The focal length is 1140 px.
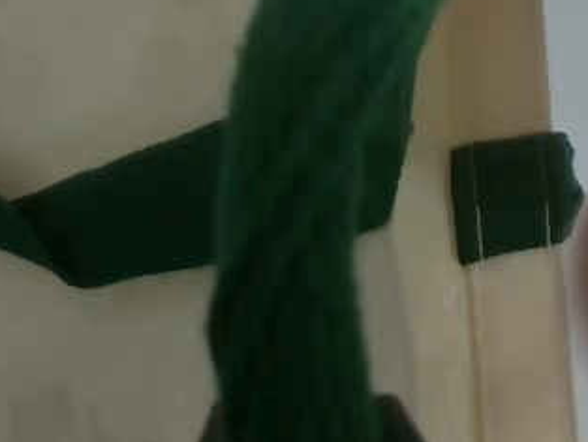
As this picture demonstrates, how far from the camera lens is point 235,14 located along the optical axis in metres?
0.43

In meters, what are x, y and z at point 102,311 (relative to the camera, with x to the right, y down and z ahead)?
(-0.071, 0.033, 0.421)

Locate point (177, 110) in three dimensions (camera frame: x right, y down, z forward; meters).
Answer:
(-0.043, -0.041, 0.423)

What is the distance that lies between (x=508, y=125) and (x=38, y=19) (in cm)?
19.2

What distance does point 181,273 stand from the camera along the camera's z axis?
417 millimetres

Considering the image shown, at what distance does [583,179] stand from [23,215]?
0.24 m

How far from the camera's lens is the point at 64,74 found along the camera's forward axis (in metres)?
0.43

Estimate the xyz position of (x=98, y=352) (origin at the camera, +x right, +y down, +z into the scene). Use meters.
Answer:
(-0.072, 0.048, 0.420)

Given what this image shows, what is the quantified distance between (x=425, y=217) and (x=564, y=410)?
0.316ft

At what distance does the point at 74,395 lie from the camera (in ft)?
1.38

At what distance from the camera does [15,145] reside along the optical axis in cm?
43.3

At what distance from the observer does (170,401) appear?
1.368 ft

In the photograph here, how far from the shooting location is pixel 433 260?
444mm

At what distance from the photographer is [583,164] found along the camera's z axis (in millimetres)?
496

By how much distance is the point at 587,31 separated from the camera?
0.51m
